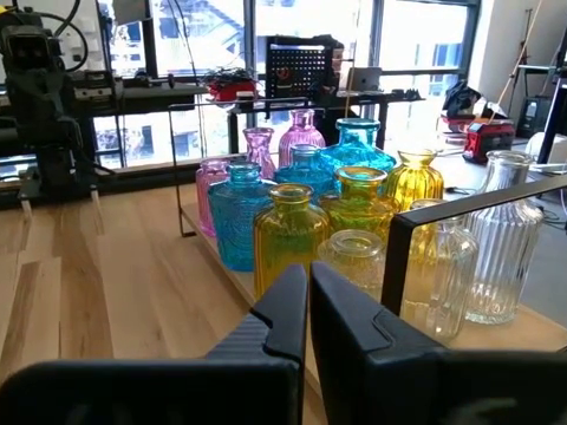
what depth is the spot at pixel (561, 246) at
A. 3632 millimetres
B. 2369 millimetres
B
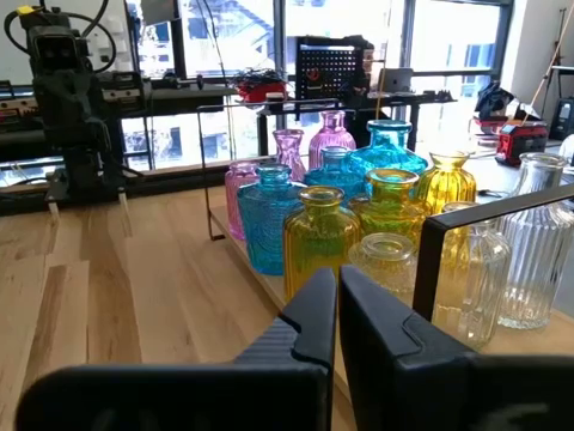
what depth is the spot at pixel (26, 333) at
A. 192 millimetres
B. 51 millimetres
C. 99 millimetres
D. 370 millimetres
D
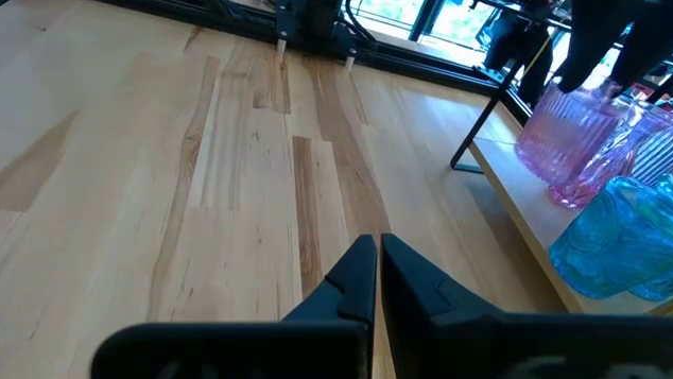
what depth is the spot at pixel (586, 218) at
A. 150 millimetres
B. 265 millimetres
B
